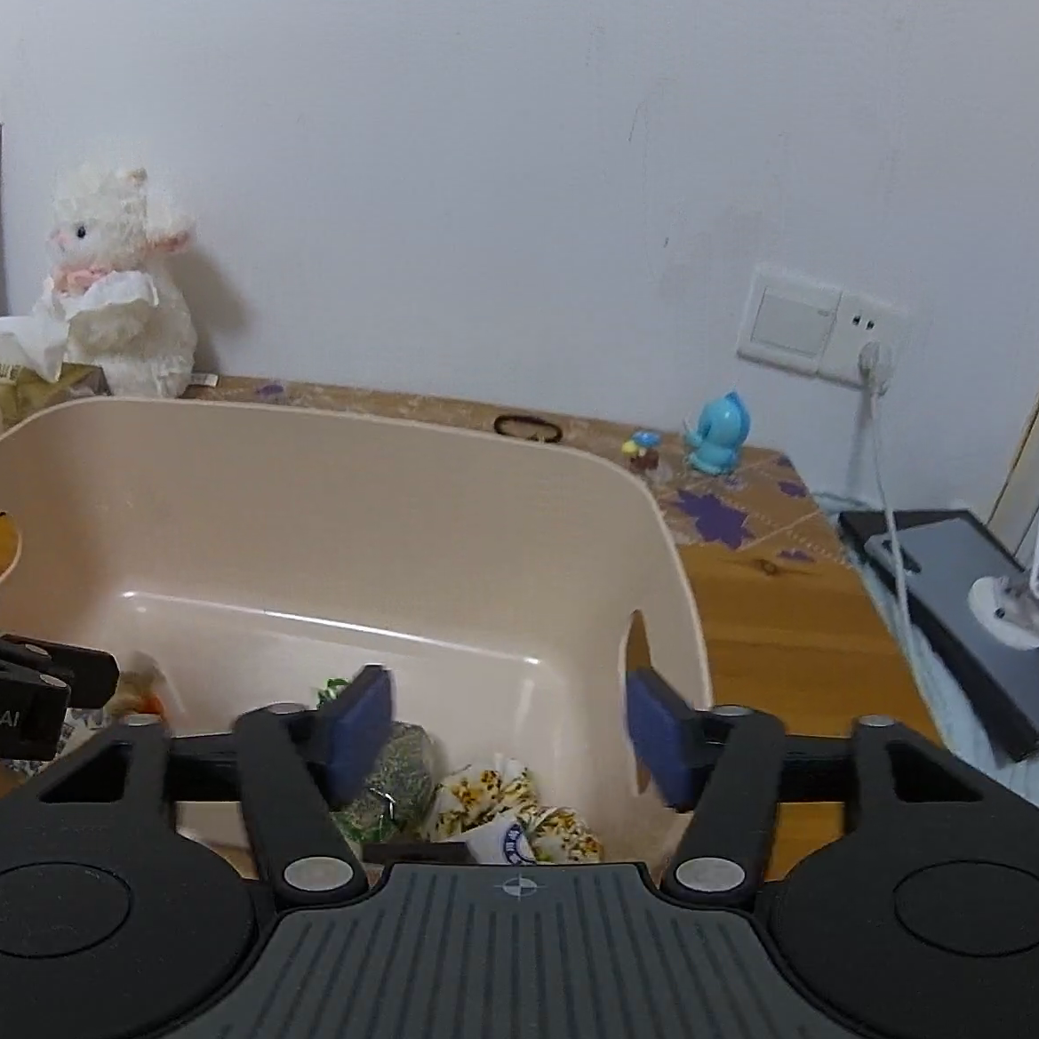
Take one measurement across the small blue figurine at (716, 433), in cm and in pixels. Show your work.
Actual span ≈ 7.2 cm
Edges: (704, 472), (730, 392)
Span in the image = √((730 - 704)² + (472 - 392)²) = 84 px
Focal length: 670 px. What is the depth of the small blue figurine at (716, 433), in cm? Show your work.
Depth = focal length · actual span / span in the image = 670 · 7.2 / 84 = 57.4 cm
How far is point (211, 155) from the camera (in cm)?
47.8
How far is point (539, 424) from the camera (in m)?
0.585
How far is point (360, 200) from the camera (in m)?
0.510
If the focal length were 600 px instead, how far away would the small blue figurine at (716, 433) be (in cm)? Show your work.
Depth = focal length · actual span / span in the image = 600 · 7.2 / 84 = 51.4 cm
